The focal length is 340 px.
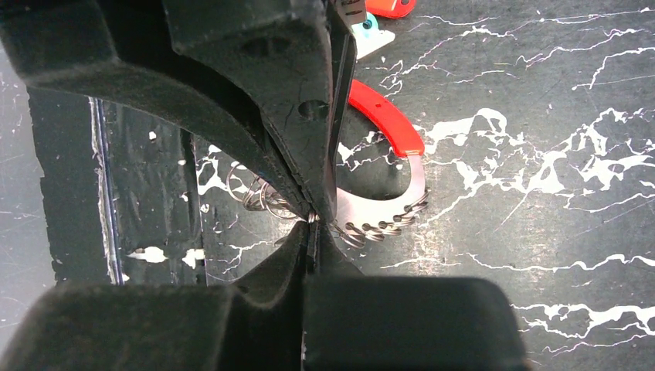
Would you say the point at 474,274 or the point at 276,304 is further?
the point at 474,274

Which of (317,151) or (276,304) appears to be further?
(317,151)

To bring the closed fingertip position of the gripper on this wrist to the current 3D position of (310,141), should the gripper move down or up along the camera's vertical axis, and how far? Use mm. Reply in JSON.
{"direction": "up", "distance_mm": 32}

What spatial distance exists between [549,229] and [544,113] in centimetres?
7.7

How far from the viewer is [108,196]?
0.823 feet

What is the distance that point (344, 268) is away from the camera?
8.8 cm

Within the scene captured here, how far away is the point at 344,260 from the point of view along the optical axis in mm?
97

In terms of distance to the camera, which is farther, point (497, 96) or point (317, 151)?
point (497, 96)

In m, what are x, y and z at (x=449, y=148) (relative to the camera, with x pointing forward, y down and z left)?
(0.222, -0.027, -0.081)

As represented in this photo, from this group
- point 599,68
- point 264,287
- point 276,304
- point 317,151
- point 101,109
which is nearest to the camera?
point 276,304

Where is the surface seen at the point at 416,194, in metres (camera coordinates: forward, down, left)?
(0.184, 0.003, -0.049)

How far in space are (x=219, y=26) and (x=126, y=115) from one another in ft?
0.794

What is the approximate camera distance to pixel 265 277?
0.269 ft

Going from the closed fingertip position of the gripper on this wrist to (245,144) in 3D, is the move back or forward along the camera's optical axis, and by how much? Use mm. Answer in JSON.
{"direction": "back", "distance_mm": 49}

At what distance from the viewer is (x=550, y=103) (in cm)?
21.3

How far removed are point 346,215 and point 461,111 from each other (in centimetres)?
11.3

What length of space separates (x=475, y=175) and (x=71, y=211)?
298 millimetres

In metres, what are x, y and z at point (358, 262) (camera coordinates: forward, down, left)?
(0.236, 0.052, -0.022)

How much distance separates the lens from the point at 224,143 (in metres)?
0.100

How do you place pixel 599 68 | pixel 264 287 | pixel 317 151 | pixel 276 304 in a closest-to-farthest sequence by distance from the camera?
pixel 276 304 < pixel 264 287 < pixel 317 151 < pixel 599 68

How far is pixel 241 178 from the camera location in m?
0.239

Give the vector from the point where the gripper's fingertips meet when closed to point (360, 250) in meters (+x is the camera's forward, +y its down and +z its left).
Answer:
(0.086, 0.026, -0.030)

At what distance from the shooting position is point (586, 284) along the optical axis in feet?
0.724

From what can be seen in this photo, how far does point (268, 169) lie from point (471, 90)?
16.4 centimetres

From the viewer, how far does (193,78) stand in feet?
0.226

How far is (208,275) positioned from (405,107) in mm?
185

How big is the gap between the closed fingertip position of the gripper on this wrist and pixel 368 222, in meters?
0.033
